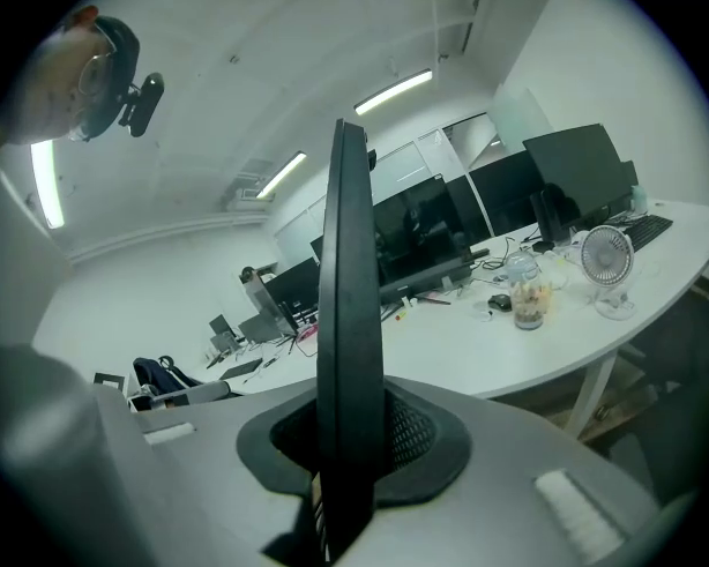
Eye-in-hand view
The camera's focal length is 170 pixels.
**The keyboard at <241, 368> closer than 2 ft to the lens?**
No.

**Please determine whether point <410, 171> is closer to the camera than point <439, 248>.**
No.

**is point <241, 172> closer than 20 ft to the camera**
Yes.

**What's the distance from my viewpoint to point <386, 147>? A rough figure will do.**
About 9 ft.

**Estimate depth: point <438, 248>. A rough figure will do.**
The depth is 2 ft.

